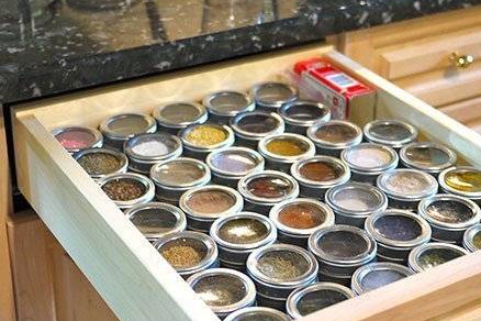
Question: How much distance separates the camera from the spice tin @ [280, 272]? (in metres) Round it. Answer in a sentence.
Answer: The depth is 1.6m.

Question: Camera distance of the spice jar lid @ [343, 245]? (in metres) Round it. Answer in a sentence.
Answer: The spice jar lid @ [343, 245] sits about 1.6m away.

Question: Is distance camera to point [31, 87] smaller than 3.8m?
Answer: Yes.

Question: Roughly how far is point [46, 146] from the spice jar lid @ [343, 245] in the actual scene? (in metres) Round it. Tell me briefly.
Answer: About 0.3m apart.

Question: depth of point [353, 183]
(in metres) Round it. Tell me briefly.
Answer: 1.7m.

